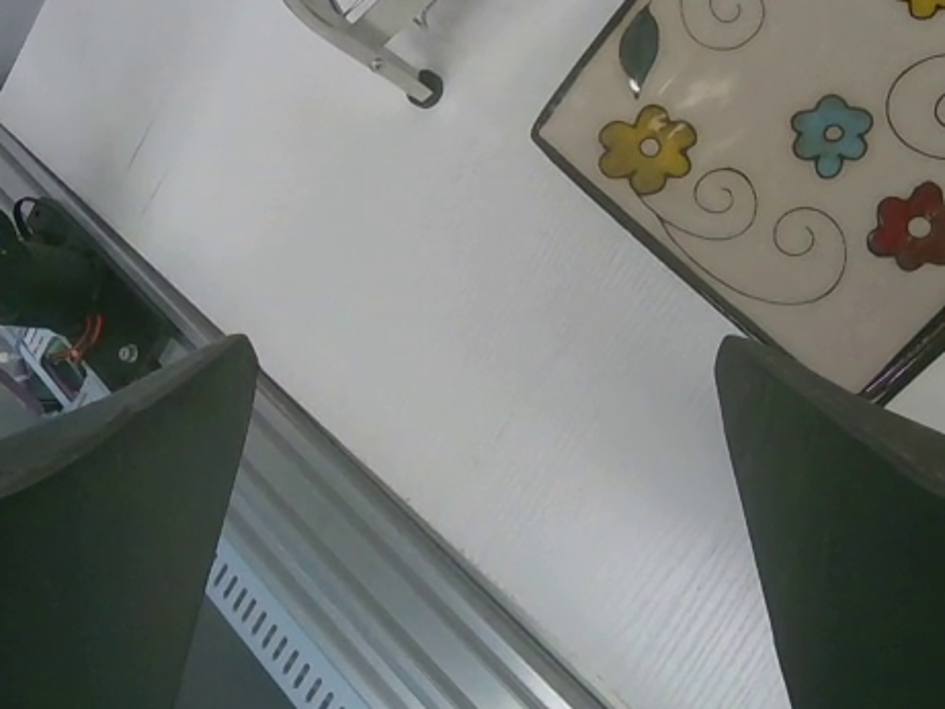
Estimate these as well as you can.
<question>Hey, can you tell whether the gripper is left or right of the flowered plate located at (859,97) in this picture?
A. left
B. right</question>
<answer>A</answer>
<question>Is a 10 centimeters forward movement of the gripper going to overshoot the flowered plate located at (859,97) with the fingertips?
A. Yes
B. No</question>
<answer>B</answer>
